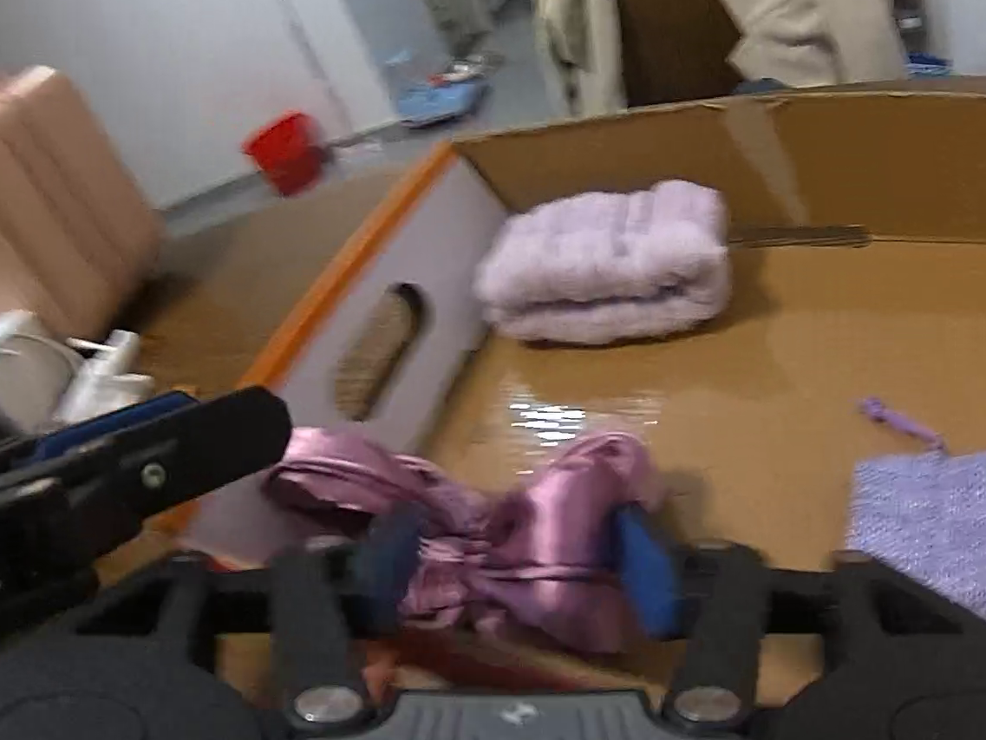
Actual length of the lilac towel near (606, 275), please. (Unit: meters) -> 0.106 m
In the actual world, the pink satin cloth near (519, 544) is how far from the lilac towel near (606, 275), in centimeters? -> 13.2 cm
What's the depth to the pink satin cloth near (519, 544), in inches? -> 5.6 in
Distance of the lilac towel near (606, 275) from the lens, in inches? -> 9.7 in
